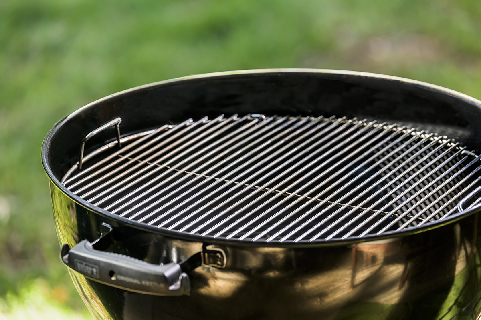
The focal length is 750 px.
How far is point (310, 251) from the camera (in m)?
0.609
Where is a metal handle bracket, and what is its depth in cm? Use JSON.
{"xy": [96, 131], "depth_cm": 82.9}
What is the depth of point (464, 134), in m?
0.856
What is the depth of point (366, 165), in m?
0.870
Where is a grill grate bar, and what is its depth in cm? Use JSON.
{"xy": [274, 191], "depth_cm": 80.0}
